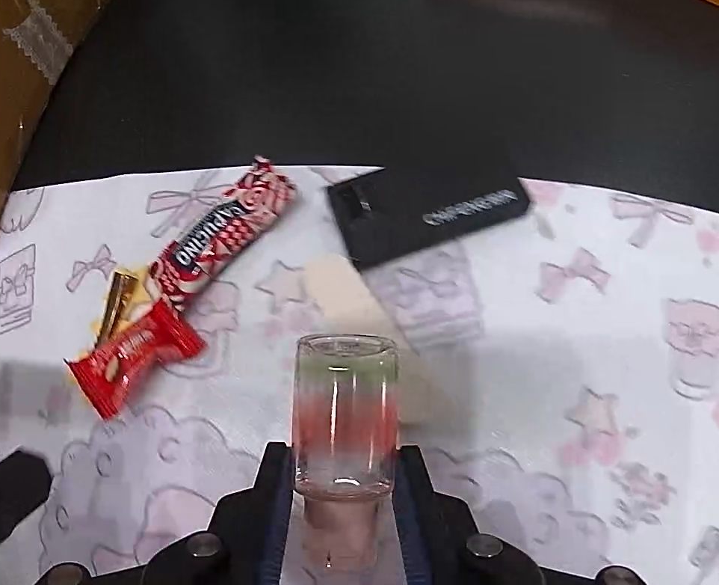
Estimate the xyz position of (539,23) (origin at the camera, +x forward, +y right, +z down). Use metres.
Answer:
(0.193, 0.091, -0.138)

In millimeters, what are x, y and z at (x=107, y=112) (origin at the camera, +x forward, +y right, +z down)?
(206, -131, -99)

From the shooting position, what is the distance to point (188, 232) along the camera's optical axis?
163mm

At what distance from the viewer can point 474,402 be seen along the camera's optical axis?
14.4 centimetres

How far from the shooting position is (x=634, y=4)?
197 millimetres

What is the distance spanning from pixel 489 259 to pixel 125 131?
0.18m

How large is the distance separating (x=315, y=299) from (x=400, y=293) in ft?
0.10

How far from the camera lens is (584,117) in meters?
0.17

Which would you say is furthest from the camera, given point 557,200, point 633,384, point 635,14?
point 635,14

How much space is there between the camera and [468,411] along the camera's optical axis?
0.470 ft

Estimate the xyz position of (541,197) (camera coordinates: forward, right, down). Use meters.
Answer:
(0.163, 0.069, -0.037)

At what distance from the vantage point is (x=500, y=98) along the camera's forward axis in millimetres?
179

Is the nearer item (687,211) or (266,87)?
(687,211)

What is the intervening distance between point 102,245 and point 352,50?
0.14m

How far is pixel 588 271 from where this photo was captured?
153mm

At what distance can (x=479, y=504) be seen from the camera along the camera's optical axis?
134 millimetres

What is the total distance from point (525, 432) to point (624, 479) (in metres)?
0.04

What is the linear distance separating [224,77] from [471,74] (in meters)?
0.12

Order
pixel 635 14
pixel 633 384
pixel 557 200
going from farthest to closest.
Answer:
pixel 635 14, pixel 557 200, pixel 633 384

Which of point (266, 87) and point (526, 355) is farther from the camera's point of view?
point (266, 87)

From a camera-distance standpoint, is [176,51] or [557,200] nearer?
[557,200]

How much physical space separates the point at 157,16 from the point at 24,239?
0.515 ft

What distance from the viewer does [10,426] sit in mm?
160
